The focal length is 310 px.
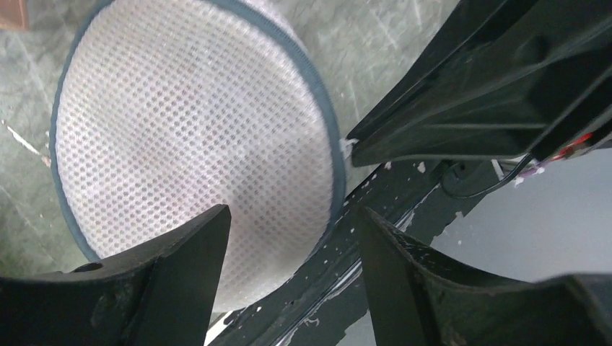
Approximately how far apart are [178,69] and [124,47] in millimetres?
25

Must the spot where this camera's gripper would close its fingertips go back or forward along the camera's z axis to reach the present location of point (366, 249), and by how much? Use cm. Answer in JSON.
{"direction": "back", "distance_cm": 2.5}

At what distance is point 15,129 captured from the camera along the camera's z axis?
213 millimetres

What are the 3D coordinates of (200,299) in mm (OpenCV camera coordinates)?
(-37, 44, 109)

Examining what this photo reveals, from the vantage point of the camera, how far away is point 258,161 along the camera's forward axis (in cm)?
13.8

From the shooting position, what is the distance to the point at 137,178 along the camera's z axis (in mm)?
144

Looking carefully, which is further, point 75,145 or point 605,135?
point 75,145

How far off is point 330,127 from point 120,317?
0.100 metres

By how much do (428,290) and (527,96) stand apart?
0.106 m

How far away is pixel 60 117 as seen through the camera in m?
0.146

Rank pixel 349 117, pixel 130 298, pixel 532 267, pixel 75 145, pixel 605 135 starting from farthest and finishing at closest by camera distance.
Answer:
pixel 532 267, pixel 349 117, pixel 75 145, pixel 605 135, pixel 130 298

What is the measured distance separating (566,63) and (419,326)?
10.6 centimetres

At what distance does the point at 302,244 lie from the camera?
140 millimetres

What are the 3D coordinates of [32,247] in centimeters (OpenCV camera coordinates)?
(-20.2, 5.4, 22.8)

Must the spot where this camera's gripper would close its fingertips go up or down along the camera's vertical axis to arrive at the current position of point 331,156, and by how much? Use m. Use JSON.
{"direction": "up", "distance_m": 0.026}

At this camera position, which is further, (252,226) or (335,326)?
(335,326)

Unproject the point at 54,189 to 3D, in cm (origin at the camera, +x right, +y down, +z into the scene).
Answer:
(-18.5, 1.1, 22.7)

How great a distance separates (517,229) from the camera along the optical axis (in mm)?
401

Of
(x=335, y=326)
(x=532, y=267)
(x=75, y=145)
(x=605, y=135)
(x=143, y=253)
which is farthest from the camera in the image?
(x=532, y=267)

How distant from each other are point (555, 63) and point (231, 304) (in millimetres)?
166

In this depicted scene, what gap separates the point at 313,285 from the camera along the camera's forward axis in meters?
0.311

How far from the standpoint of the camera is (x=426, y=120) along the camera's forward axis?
12.5 cm

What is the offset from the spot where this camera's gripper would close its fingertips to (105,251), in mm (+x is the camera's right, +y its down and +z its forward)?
(-92, 20, 1)

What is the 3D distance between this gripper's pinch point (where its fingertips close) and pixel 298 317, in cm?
20.4

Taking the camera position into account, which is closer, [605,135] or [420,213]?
[605,135]

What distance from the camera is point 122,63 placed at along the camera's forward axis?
5.30 inches

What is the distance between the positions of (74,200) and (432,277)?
0.530ft
